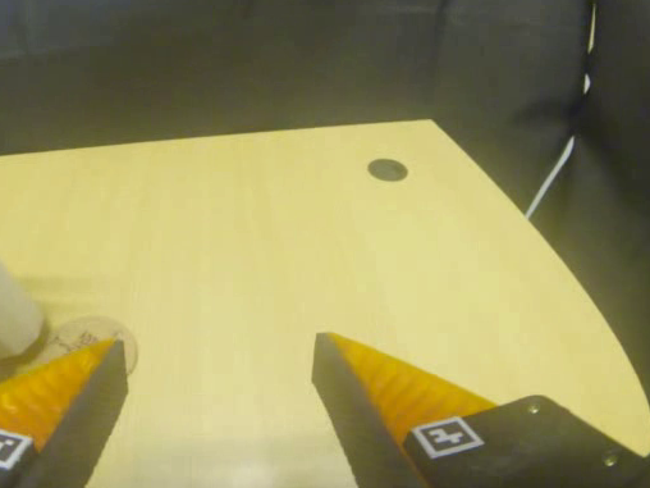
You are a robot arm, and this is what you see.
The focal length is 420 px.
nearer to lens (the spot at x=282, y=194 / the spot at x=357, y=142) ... The spot at x=282, y=194
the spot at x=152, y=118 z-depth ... 22.3 inches
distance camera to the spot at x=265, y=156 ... 21.6 inches
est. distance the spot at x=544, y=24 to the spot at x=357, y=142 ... 15.5 inches
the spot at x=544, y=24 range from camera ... 20.0 inches
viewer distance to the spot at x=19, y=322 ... 9.8 inches
